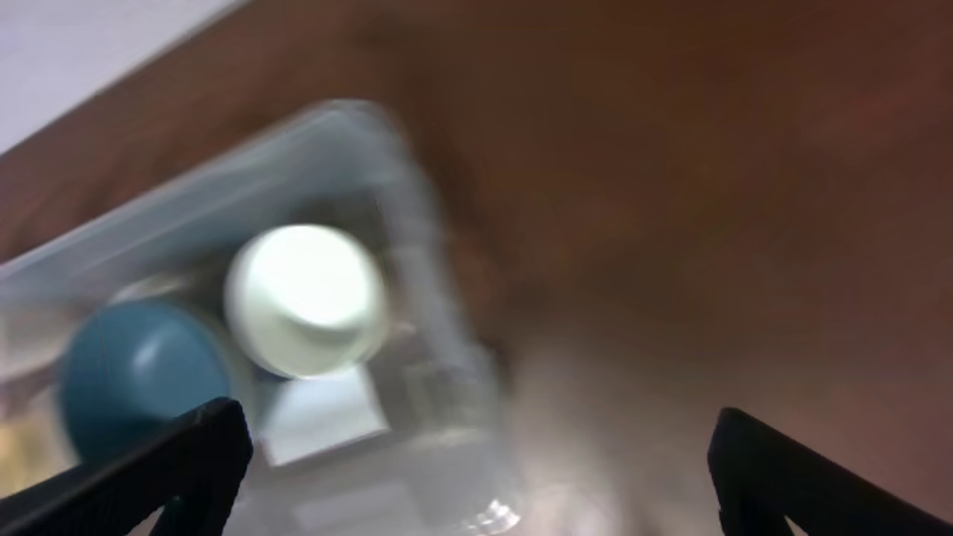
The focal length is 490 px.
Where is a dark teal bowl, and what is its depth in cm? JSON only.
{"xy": [143, 371], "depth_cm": 43.6}
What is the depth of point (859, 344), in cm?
36.1
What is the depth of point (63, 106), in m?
0.48
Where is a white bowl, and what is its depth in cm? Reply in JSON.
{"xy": [306, 297], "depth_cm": 42.3}
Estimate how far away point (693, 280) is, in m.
0.38
